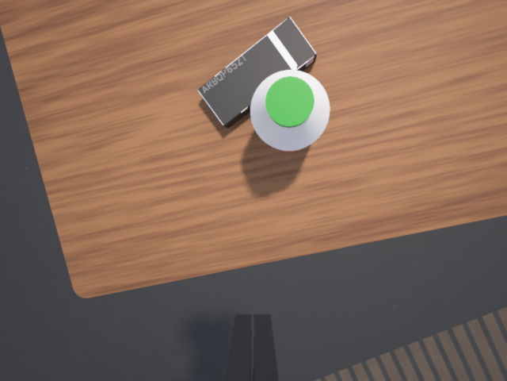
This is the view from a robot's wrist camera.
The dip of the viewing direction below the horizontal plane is 82 deg.
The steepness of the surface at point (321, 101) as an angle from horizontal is 62 deg.
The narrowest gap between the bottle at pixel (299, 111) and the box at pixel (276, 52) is 0.4 centimetres.
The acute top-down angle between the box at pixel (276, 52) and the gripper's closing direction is 37 deg.
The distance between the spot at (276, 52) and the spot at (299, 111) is 14.4 centimetres.
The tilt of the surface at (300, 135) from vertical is 28 deg.
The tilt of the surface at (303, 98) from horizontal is 0 deg.
